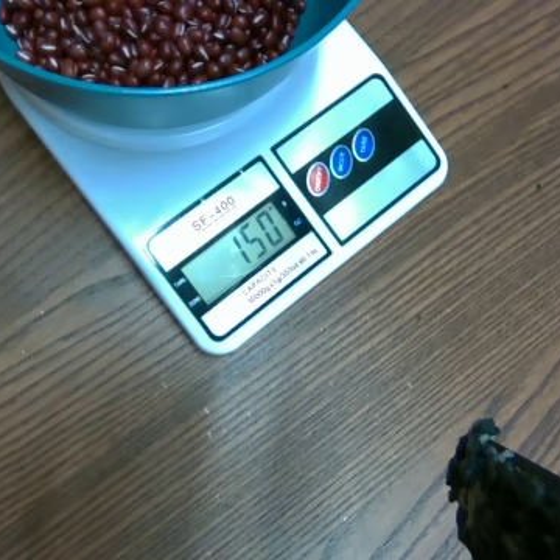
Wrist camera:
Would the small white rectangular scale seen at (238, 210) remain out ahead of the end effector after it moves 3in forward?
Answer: yes
